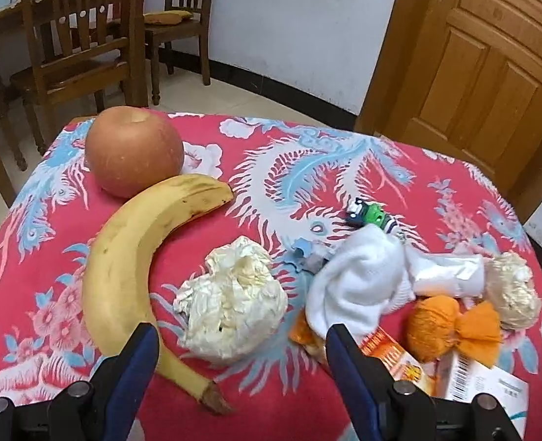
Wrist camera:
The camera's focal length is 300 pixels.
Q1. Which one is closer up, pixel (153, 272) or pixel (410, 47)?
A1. pixel (153, 272)

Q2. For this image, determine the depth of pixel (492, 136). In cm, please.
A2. 117.1

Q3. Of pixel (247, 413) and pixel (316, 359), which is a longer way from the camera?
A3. pixel (316, 359)

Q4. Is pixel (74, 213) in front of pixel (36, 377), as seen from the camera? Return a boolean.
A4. false

